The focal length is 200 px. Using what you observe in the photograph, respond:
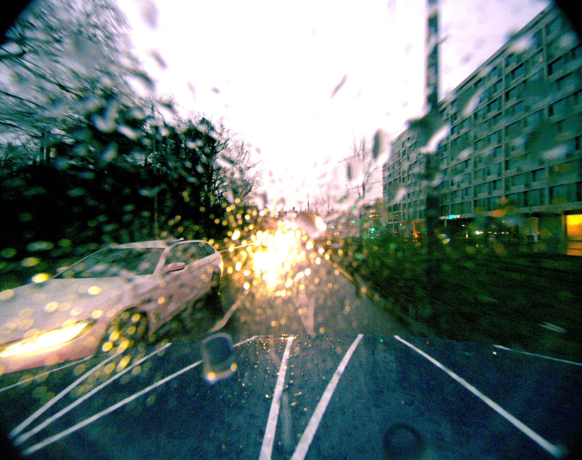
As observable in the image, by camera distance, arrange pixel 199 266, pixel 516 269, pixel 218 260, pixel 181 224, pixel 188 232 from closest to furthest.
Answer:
pixel 199 266, pixel 218 260, pixel 516 269, pixel 181 224, pixel 188 232

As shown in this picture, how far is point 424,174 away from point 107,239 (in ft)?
215

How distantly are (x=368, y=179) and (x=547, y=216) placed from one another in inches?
1561

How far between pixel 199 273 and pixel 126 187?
32.2ft

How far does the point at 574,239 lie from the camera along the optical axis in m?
25.8

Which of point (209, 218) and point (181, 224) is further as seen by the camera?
point (209, 218)

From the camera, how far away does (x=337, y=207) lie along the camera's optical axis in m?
19.1

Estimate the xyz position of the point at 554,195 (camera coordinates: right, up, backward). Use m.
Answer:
(35.84, 4.99, -27.93)

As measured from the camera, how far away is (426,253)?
41.9 ft

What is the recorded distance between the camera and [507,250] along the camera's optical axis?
1494cm

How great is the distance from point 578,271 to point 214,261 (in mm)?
12359

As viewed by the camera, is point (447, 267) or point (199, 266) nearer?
point (199, 266)

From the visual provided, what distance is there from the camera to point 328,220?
19464 millimetres

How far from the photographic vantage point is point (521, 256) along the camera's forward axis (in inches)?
446

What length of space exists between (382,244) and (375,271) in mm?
14381

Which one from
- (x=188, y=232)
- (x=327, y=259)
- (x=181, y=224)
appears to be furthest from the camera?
(x=188, y=232)

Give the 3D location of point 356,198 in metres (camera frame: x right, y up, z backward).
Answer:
(3.18, 1.63, -10.01)

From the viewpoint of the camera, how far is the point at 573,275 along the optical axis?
6719 mm

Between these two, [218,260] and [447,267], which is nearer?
[218,260]

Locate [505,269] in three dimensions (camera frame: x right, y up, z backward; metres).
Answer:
(8.01, -1.38, -7.65)

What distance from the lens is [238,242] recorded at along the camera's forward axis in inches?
1052

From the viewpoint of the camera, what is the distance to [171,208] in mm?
14632

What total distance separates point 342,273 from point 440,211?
54.1 meters
